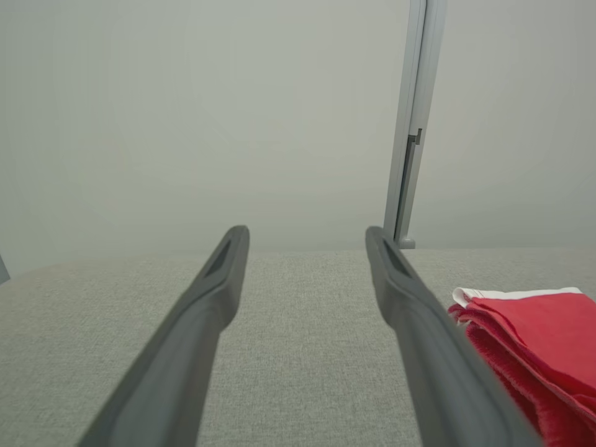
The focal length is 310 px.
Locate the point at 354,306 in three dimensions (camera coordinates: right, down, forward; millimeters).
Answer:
(61, 89, 326)

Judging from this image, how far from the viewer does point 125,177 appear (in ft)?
2.33

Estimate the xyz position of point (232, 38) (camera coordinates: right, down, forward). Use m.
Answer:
(-0.126, -0.360, 0.580)

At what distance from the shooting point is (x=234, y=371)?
25.8cm

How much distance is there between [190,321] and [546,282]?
0.44m

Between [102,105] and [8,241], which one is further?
[8,241]

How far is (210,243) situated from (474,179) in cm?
66.3

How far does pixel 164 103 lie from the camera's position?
638 millimetres

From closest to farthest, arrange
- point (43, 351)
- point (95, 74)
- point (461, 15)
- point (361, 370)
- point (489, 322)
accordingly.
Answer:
point (489, 322), point (361, 370), point (43, 351), point (461, 15), point (95, 74)

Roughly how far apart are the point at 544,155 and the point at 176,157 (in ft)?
2.78

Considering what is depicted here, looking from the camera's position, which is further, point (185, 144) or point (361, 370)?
point (185, 144)

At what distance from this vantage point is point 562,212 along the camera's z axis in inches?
28.48

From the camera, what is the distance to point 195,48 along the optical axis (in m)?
0.59

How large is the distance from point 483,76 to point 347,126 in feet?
0.99

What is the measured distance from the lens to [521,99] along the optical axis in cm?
61.2

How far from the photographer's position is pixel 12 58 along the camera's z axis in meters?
0.61

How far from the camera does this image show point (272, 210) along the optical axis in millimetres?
736

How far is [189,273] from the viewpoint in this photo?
16.11 inches

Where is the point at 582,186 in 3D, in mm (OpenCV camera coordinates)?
(709, -91, 692)

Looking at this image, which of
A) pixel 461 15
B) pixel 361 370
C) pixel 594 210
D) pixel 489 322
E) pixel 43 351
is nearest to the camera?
pixel 489 322

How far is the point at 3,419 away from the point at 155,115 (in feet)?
1.87

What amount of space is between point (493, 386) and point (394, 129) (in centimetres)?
66.1

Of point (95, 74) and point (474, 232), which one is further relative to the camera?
point (474, 232)
